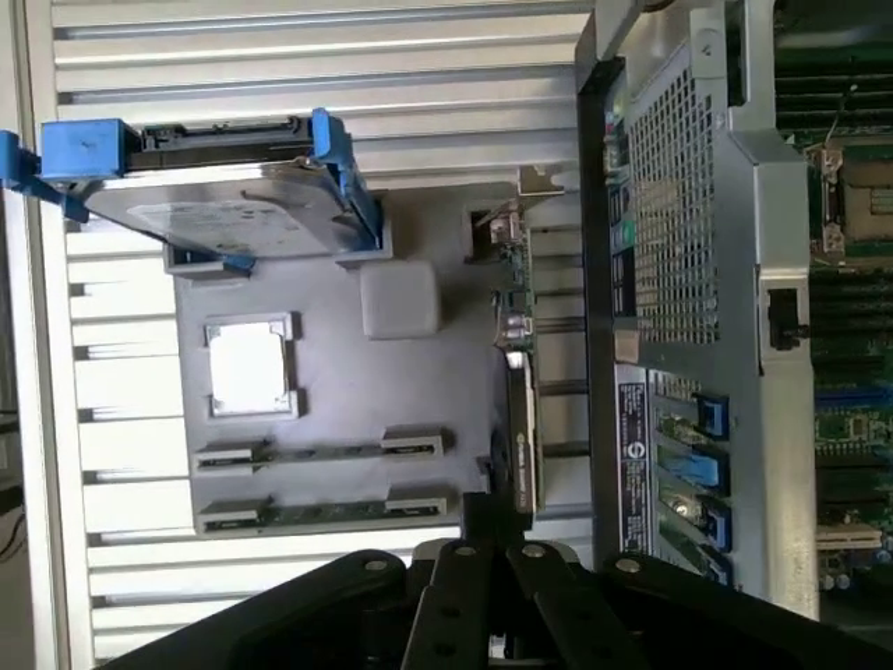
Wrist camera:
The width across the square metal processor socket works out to 4.8 centimetres.
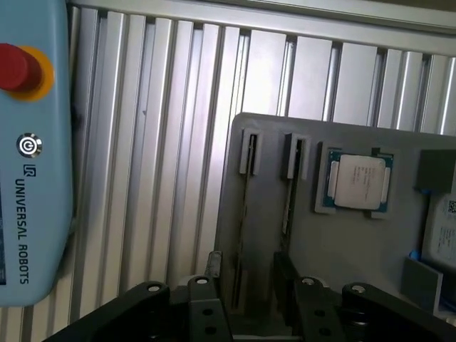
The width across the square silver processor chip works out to 3.8 centimetres.
